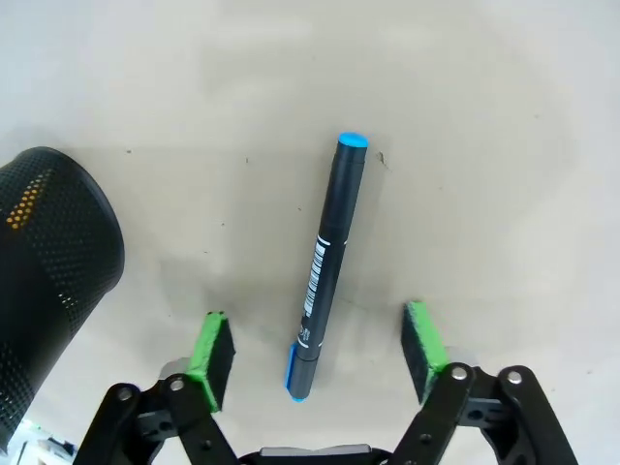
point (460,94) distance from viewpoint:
9.3 cm
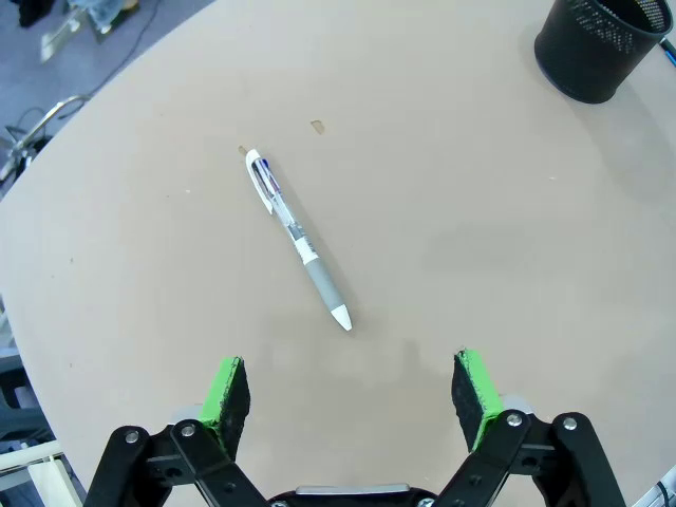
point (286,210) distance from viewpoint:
25.4 cm
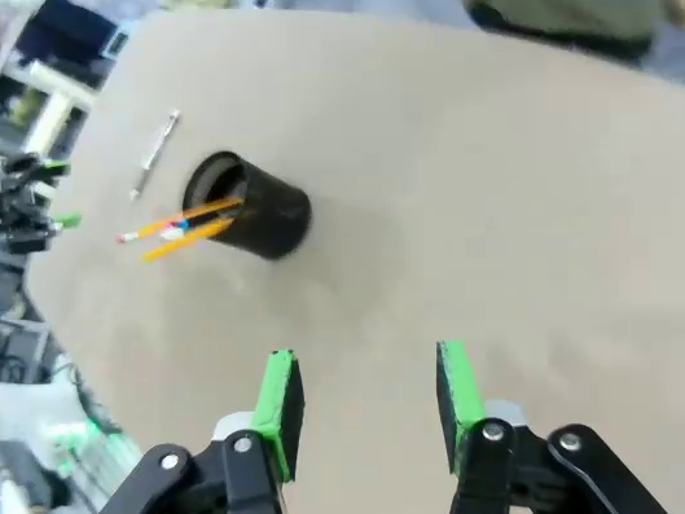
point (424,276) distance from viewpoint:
38.9 cm
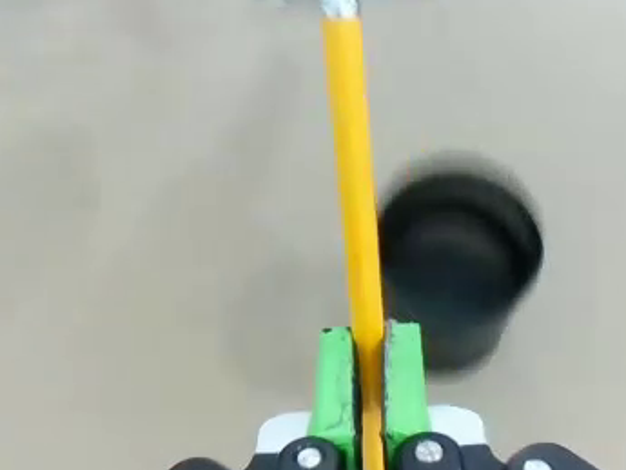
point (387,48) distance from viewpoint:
46.3 cm
